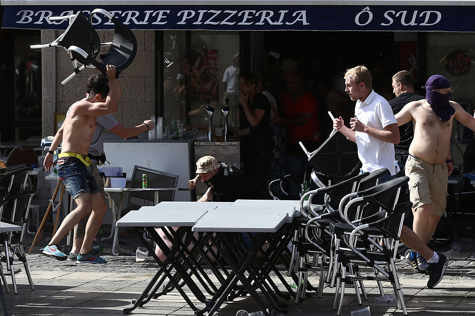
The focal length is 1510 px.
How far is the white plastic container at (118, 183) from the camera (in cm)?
1597.7
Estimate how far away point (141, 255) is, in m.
14.93
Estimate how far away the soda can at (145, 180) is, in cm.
1662.5
